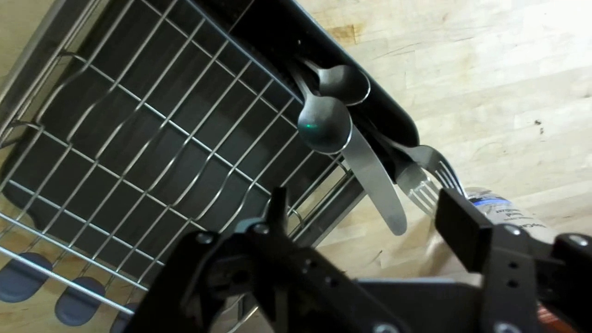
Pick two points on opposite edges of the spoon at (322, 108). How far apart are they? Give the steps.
Real span ≈ 3.4 cm
Edge pixels: (300, 112), (344, 105)
Span in the image = √((344 - 300)² + (112 - 105)²) = 45 px
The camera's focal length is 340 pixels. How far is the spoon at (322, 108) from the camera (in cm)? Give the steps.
Depth = focal length · real span / span in the image = 340 · 3.4 / 45 = 25.7 cm
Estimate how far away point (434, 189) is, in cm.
30.7
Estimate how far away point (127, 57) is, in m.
0.350
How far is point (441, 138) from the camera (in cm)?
48.5
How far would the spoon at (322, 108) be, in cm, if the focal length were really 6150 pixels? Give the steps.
Depth = focal length · real span / span in the image = 6150 · 3.4 / 45 = 464.7 cm
